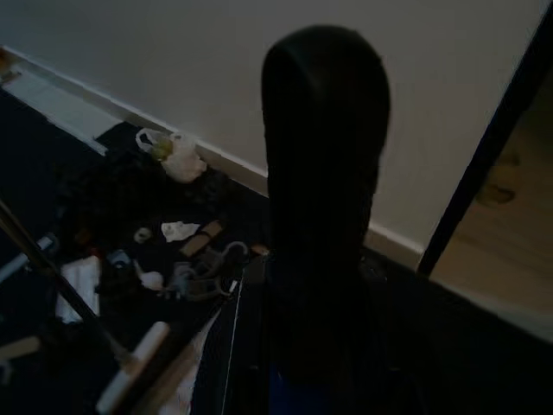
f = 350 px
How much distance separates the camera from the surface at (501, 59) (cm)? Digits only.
42.7
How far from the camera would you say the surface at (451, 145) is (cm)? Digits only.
55.3
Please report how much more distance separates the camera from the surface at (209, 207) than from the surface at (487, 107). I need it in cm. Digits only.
49.0
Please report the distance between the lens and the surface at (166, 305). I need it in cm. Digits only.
81.3
